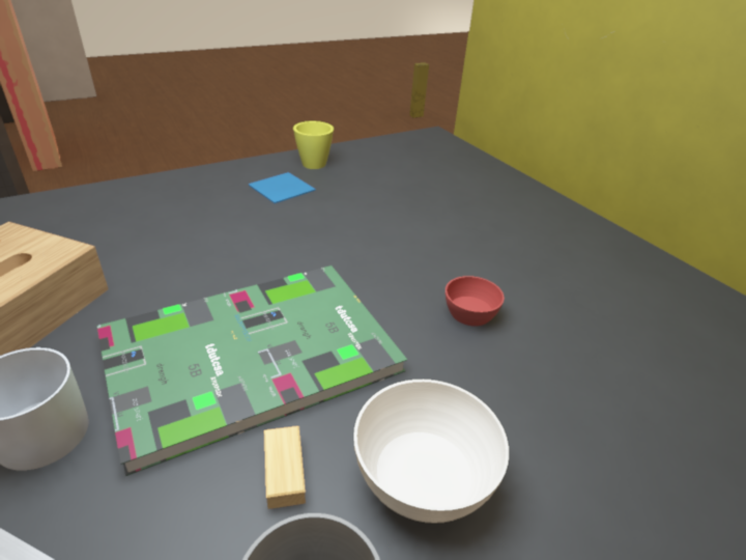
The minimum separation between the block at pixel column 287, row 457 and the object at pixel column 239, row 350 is 15 millimetres.
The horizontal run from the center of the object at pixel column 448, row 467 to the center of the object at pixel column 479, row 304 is 176 millimetres.
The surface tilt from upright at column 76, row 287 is 0 deg.
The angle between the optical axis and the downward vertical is 54 deg.
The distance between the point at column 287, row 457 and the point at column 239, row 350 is 107 millimetres.
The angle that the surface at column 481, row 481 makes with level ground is 57 deg.
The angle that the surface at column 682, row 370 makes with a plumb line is 90 deg.
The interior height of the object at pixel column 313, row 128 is 47 millimetres.
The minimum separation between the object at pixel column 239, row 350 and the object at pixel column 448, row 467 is 40 millimetres.
